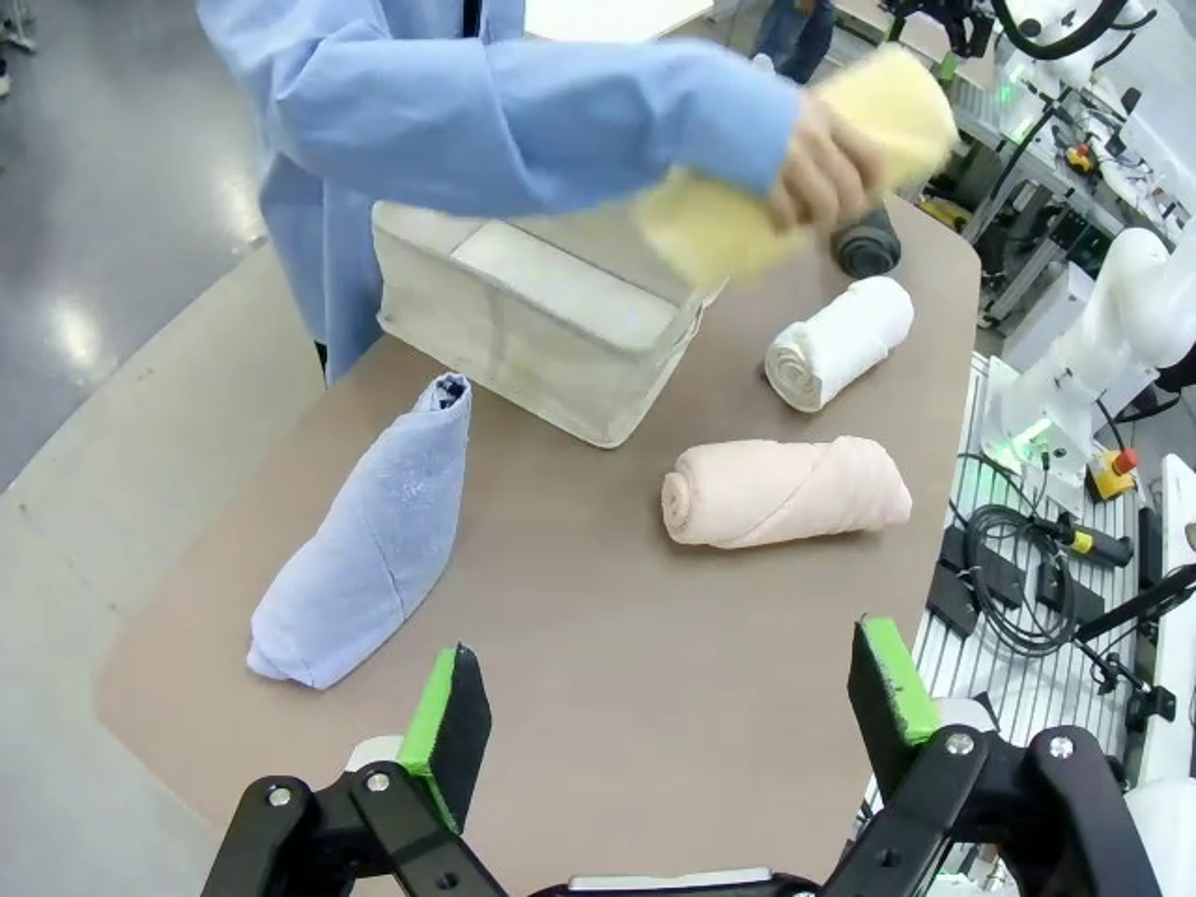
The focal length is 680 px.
<question>For my lab report, what is the width of the pale pink roll at (744,494)? Round it.</question>
<answer>8 centimetres</answer>
<question>Estimate depth: the pale pink roll at (744,494). Round it.</question>
<answer>Around 54 centimetres.</answer>
